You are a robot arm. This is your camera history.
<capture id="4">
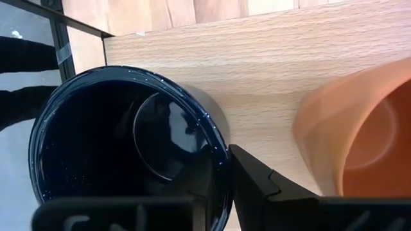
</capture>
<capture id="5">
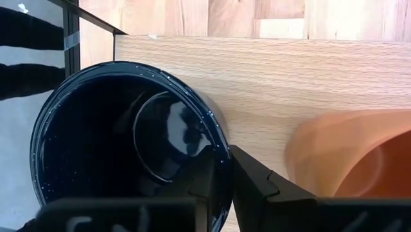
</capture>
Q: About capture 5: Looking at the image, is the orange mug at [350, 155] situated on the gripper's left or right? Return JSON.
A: {"result": "right"}
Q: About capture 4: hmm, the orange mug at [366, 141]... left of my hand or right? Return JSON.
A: {"result": "right"}
